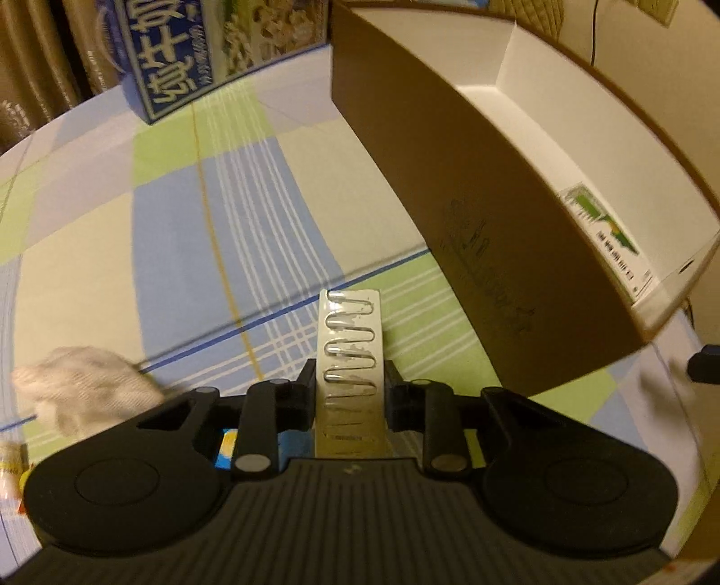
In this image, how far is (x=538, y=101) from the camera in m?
0.325

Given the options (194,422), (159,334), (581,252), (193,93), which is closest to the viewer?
(194,422)

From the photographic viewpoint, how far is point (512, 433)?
0.220 ft

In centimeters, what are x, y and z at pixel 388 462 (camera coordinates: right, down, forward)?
(0.7, 3.6, 6.2)

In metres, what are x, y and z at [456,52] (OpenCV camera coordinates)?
(0.124, -0.278, 0.315)

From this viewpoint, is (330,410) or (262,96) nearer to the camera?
(330,410)

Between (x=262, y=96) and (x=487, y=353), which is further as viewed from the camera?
(x=262, y=96)

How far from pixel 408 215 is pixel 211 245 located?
0.501 ft

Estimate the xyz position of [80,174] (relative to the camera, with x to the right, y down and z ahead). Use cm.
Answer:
(-29.7, -12.2, 26.3)

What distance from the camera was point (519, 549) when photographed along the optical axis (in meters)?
0.036

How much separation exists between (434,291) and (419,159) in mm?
91

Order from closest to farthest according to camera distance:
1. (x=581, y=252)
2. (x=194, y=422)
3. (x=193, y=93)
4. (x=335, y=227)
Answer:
(x=194, y=422)
(x=581, y=252)
(x=335, y=227)
(x=193, y=93)

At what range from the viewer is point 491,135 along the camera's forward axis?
136mm

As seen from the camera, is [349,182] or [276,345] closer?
[276,345]

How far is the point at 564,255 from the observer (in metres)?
0.120

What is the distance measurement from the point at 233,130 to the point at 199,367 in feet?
0.767

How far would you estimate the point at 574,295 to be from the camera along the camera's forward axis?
0.120m

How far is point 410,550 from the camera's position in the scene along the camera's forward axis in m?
0.039

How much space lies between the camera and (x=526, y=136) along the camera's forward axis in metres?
0.329

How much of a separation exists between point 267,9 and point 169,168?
0.756 feet

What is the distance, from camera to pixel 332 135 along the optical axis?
29.8 centimetres

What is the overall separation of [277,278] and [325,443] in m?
0.130

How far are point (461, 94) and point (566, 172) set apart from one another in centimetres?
24.7
